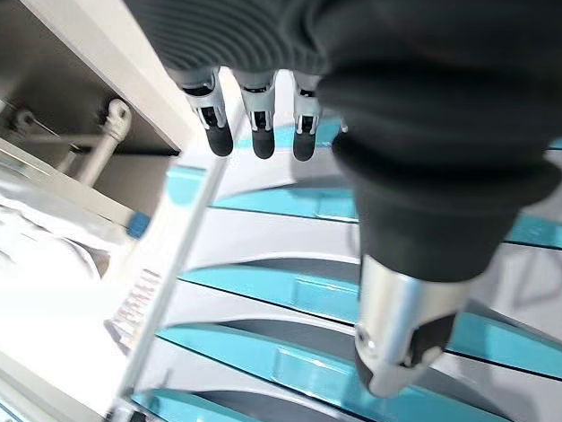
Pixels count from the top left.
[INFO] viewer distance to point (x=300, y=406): 9 in
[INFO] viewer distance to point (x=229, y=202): 16 in
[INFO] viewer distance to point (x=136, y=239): 47 in
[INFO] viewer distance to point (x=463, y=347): 8 in
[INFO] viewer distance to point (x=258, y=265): 13 in
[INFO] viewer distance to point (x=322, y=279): 11 in
